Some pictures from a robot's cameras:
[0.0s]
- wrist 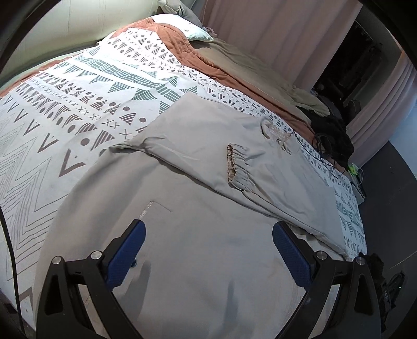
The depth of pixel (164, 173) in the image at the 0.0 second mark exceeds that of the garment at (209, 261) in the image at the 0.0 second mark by 0.05 m.
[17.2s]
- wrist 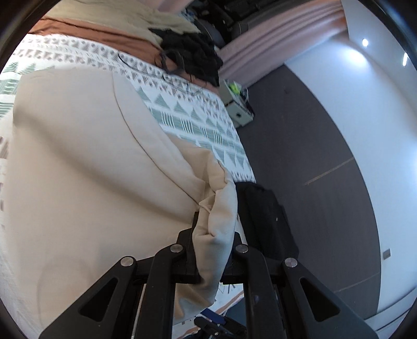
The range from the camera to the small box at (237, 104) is 1.40 m.
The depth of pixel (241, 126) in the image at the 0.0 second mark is 0.42 m.
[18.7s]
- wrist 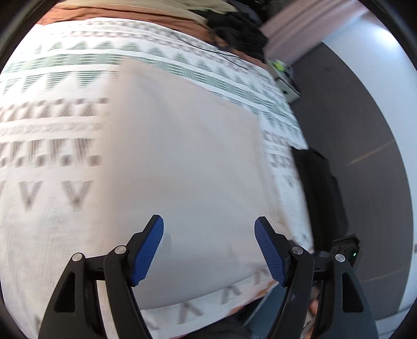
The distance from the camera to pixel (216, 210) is 0.27 m.
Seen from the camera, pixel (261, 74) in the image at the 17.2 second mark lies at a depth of 1.51 m.
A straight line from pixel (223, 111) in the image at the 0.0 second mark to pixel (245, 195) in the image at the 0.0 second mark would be 0.28 m long.
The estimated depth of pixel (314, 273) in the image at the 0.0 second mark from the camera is 0.05 m.
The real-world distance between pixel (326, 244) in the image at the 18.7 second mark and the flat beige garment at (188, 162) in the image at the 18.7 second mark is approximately 0.51 m.
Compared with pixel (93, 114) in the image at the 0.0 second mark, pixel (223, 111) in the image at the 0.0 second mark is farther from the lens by 0.21 m.
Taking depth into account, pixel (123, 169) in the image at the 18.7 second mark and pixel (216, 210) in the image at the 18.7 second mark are 0.16 m apart.
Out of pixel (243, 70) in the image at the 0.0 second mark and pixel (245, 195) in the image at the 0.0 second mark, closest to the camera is pixel (245, 195) in the image at the 0.0 second mark.
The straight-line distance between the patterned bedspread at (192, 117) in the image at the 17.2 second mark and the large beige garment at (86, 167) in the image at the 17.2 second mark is 0.51 m.
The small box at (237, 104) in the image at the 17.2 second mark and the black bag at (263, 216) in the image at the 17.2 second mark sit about 1.25 m from each other.
